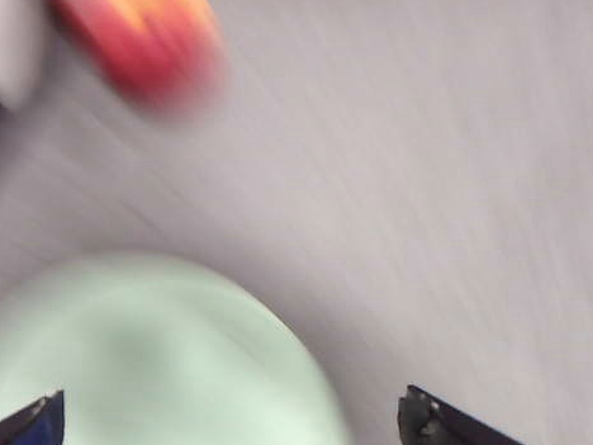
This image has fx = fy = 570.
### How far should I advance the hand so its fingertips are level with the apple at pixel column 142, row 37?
0.220 m

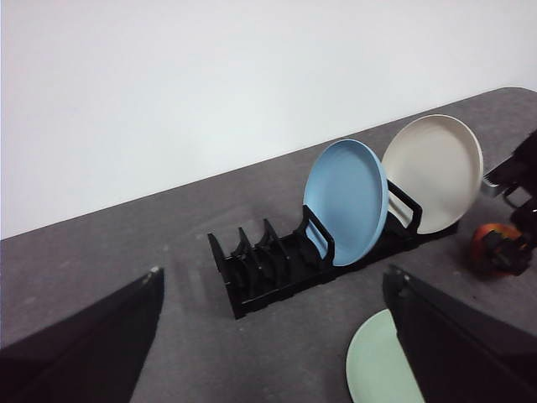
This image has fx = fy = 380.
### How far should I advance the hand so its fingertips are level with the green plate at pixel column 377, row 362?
0.275 m

